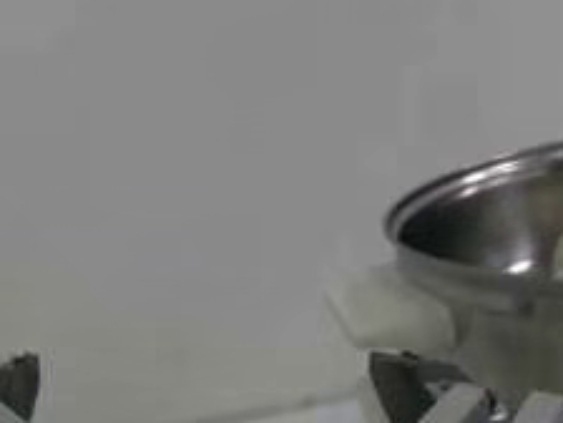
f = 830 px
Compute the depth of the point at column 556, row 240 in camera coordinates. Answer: Its depth is about 55.8 centimetres.
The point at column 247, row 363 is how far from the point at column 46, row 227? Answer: My estimate is 21.6 centimetres.
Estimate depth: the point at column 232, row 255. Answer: Somewhere near 72.5 centimetres.
